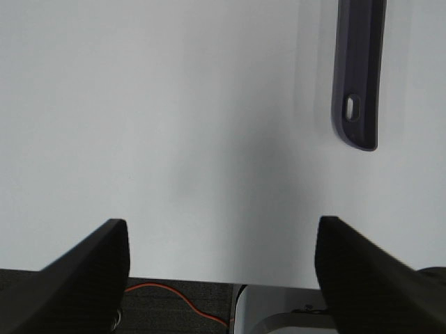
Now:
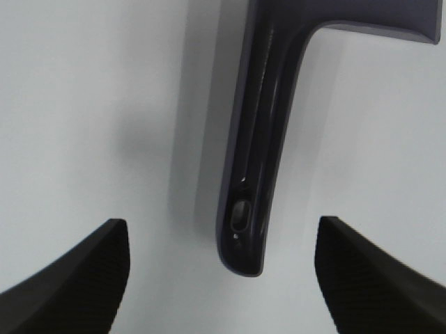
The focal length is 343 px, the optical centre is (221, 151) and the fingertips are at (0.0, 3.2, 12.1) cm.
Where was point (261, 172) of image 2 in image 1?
[366, 77]
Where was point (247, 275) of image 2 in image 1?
[365, 149]
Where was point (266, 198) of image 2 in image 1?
[373, 96]
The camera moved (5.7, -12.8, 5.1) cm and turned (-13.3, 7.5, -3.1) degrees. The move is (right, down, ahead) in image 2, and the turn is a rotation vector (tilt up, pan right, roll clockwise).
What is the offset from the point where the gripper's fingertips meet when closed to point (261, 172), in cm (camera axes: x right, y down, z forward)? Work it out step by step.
Match in image 1: (366, 77)
Lens distortion: small
Corrected for the turn = (366, 77) rotated by (13.3, -7.5, 3.1) degrees = (330, 1)
Disparity in y = 1 - 172 = -171 px
Pixels from centre = 1 - 151 = -150 px
Depth = (focal length * move down - pixels from centre * move ahead) / disparity = (343 * (-12.8) - (-150) * 5.1) / (-171) = (-4390.4 - (-765)) / (-171) = -3625.4 / (-171) = 21.2 cm
Right of the camera = (x - centre x) * depth / focal length = (261 - 221) * 21.2 / 343 = 2.5 cm
Down from the camera = (y - centre y) * depth / focal length = (172 - 151) * 21.2 / 343 = 1.3 cm
Offset = (right, down, depth) - fingertips = (2.5, 1.3, 21.2) - (0.0, 3.2, 12.1) = (2.5, -1.9, 9.1) cm
Between the fingers? no
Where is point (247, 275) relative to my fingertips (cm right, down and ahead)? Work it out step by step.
Match in image 1: (365, 149)
Lens distortion: small
Corrected for the turn = (365, 149) rotated by (13.3, -7.5, 3.1) degrees = (319, 76)
Disparity in y = 76 - 275 = -199 px
Pixels from centre = 76 - 151 = -75 px
Depth = (focal length * move down - pixels from centre * move ahead) / disparity = (343 * (-12.8) - (-75) * 5.1) / (-199) = (-4390.4 - (-382.5)) / (-199) = -4007.9 / (-199) = 20.1 cm
Right of the camera = (x - centre x) * depth / focal length = (247 - 221) * 20.1 / 343 = 1.5 cm
Down from the camera = (y - centre y) * depth / focal length = (275 - 151) * 20.1 / 343 = 7.3 cm
Offset = (right, down, depth) - fingertips = (1.5, 7.3, 20.1) - (0.0, 3.2, 12.1) = (1.5, 4.1, 8.0) cm
Between the fingers? no
